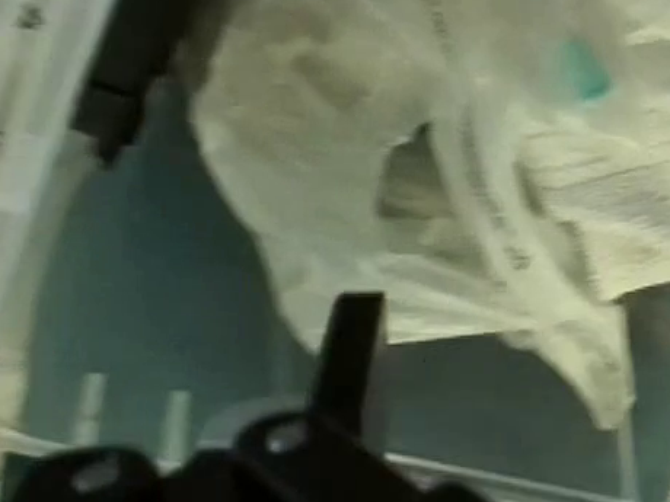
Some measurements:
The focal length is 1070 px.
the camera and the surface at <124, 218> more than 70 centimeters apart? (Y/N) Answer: N
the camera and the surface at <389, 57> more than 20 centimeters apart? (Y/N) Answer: Y
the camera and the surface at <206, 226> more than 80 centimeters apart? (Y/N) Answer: N
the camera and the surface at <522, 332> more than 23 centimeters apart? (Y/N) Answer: Y
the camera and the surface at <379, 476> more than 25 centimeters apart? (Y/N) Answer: N
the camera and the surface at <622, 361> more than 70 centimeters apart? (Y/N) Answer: N
